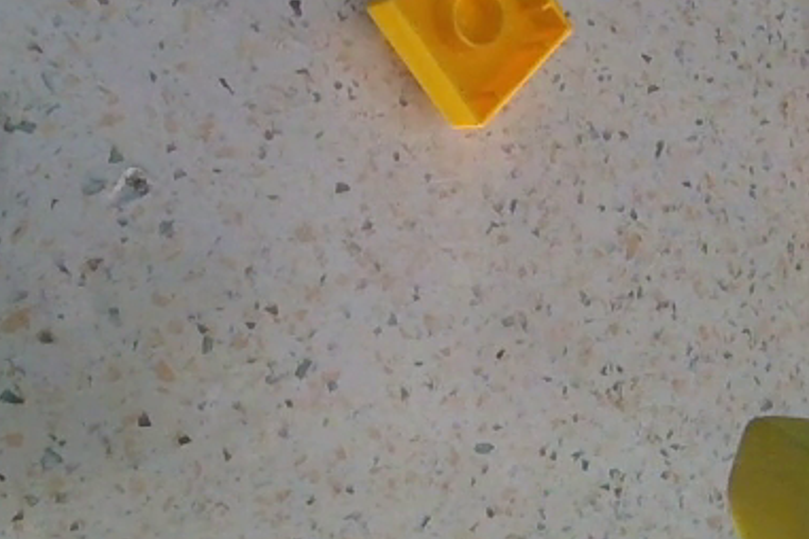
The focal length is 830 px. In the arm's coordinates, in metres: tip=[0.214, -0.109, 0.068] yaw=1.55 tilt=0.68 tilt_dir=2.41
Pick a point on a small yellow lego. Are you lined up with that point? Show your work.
Small yellow lego: pixel (470, 13)
Going straight down, the gripper lands at: (165, 355)
Gap right in the picture ≈ 0.056 m
Gap up in the picture ≈ 0.062 m
Picture right, in the arm's axes = (cos(yaw), sin(yaw)) = (cos(1.55), sin(1.55)) = (0.021, 1.000)
Picture up, in the arm's axes = (-sin(yaw), cos(yaw)) = (-1.000, 0.021)
Move = gap right × picture right + gap up × picture up = 0.056 × (0.021, 1.000) + 0.062 × (-1.000, 0.021) = (-0.061, 0.057) m
Goal = tip + move = (0.214, -0.109) + (-0.061, 0.057) = (0.153, -0.052) m
Length of the move = √((-0.061)² + 0.057²) = 0.083 m
Lined up (within 0.02 m)? 0.083 ≥ 0.02, so no
